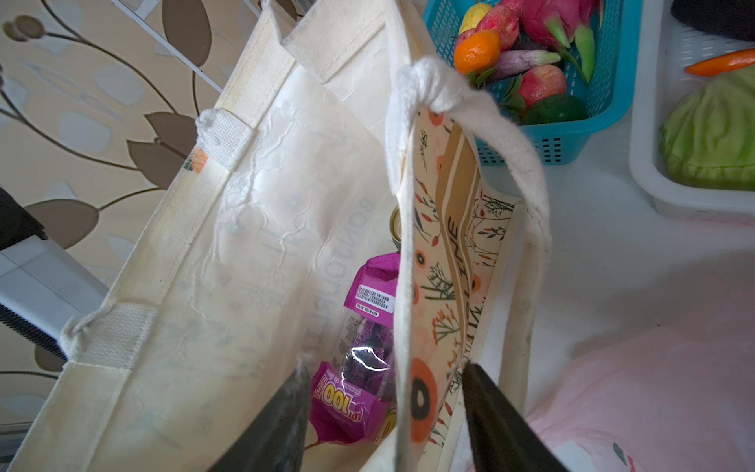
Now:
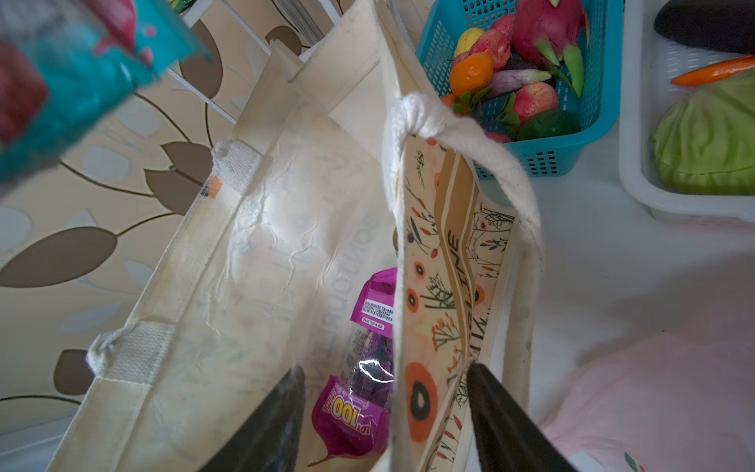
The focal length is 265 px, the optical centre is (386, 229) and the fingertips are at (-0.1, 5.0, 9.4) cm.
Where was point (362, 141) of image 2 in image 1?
[361, 117]
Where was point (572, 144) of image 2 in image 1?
[580, 131]
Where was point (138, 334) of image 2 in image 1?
[115, 317]
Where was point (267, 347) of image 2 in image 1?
[256, 331]
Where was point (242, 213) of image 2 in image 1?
[230, 190]
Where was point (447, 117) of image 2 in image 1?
[464, 88]
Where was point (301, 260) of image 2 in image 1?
[292, 242]
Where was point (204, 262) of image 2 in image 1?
[188, 241]
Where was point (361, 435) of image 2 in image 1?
[352, 422]
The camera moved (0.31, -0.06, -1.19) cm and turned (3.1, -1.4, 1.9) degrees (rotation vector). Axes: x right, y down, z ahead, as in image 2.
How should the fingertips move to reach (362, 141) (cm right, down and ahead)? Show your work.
Match in image 1: (361, 117)
Lens distortion: small
Corrected for the turn = (361, 117) rotated by (-3.1, 1.4, -1.9) degrees = (365, 135)
Shift in y = 135 - 141 = -6 px, too small to triangulate
Estimated depth ≈ 21.3 cm
Right of the camera ≈ -1.9 cm
Down from the camera ≈ -6.6 cm
From the fingertips = (right, down, depth) - fingertips = (-1.9, -6.6, 21.3) - (-0.1, 5.0, 9.4) = (-1.8, -11.6, 11.9) cm
Would the fingertips close on that exact spot? no
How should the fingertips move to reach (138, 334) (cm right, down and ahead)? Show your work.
Match in image 1: (115, 317)
Lens distortion: small
Corrected for the turn = (115, 317) rotated by (-3.1, 1.4, -1.9) degrees = (126, 340)
Shift in x = 126 - 138 = -12 px
Pixels from centre = 126 - 386 = -260 px
Depth = (focal length · move right - pixels from centre · move ahead) / shift = (265 · 0.31 - (-260) · (-1.19)) / (-12) = (82.15 - 309.4) / (-12) = -227.25 / (-12) = 18.9 cm
Right of the camera ≈ -17.8 cm
Down from the camera ≈ 7.1 cm
From the fingertips = (right, down, depth) - fingertips = (-17.8, 7.1, 18.9) - (-0.1, 5.0, 9.4) = (-17.7, 2.1, 9.5) cm
Would the fingertips close on that exact spot? no
